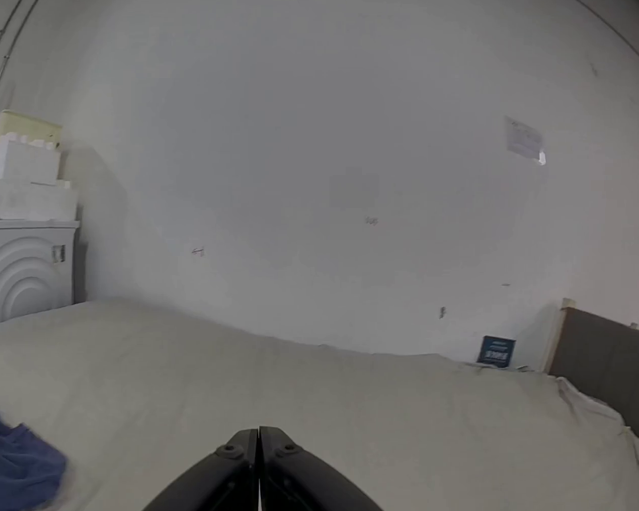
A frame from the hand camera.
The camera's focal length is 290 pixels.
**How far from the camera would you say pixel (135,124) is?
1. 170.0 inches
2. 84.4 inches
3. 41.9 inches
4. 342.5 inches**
3

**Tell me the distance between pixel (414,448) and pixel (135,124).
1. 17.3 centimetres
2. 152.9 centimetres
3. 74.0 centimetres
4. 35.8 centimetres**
2

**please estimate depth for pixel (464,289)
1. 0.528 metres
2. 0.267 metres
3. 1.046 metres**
3

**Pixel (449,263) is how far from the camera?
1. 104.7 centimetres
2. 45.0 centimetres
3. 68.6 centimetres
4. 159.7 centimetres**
1

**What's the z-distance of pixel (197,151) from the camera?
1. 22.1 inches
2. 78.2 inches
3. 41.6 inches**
3

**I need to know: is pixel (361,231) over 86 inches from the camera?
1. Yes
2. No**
2

